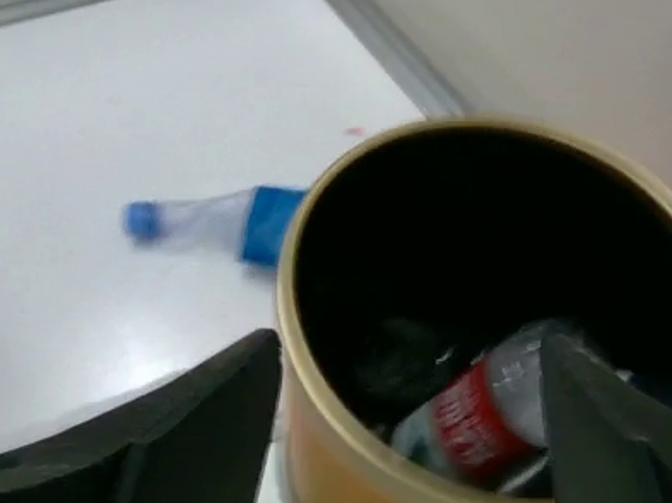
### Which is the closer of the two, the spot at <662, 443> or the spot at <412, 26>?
spot at <662, 443>

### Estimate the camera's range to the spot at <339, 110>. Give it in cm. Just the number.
73.0

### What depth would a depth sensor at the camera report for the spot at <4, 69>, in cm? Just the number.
74.1

